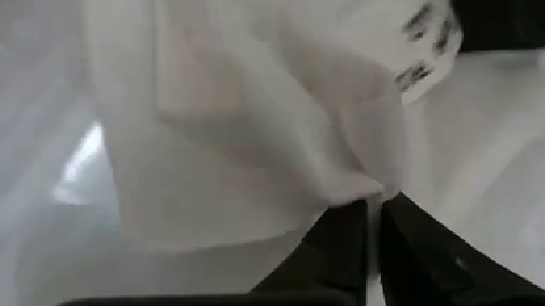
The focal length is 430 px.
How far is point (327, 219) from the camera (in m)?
0.085
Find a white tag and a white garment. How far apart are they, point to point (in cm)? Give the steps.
White tag: at (402, 32), depth ≈ 16.5 cm
White garment: at (256, 118), depth ≈ 13.2 cm
Difference in the image plane ≈ 6.1 cm
Depth difference = 16.5 − 13.2 = 3.3 cm
Distance = √(difference in the image plane² + depth difference²) = √(6.1² + 3.3²) = 6.9 cm
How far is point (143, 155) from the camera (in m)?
0.140
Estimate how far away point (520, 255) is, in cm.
19.1
